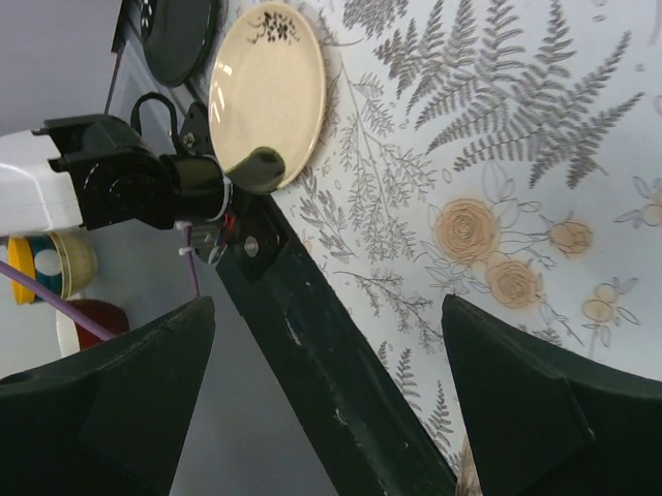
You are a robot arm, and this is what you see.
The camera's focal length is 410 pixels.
[INFO] point (235, 250) behind point (395, 142) (depth): 5.4 in
[INFO] camera range to point (179, 313): 4.7 in
[INFO] point (619, 240) to point (275, 29) dist: 11.3 in
[INFO] point (275, 29) depth (from camera): 12.9 in
